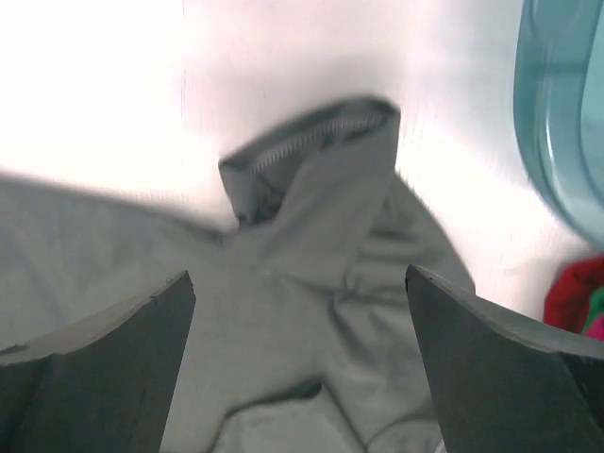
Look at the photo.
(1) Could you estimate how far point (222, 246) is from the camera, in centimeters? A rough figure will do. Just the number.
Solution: 26
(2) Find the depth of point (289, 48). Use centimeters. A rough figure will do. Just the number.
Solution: 21
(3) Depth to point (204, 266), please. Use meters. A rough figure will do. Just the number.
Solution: 0.26
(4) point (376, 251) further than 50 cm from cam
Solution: No
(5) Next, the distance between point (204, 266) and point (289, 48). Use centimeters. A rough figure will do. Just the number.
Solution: 15
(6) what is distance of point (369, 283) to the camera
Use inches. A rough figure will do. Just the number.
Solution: 10
